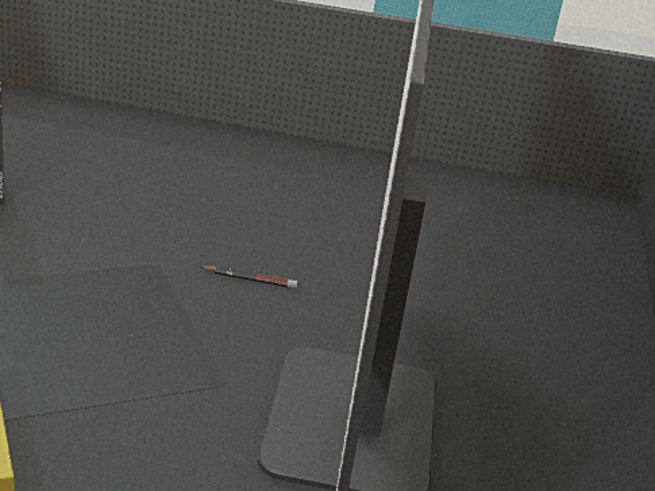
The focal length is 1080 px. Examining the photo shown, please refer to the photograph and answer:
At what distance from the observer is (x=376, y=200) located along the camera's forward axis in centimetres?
159.1

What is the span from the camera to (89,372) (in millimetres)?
1141

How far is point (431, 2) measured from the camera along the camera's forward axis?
77.4 cm

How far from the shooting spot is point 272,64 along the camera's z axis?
1.711 m

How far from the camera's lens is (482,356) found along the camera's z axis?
4.167ft

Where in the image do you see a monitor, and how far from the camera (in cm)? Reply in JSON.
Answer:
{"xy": [328, 375], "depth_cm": 118.0}

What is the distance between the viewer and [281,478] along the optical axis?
1.034 m

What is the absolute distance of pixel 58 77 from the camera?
178.6cm

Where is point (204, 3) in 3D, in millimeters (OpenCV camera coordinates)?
(-193, -380, 1683)

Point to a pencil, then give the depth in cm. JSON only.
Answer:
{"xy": [253, 277], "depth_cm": 134.5}

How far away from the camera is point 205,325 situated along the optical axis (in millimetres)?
1250

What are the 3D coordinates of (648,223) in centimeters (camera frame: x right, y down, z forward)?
(45.2, -3.1, 156.4)
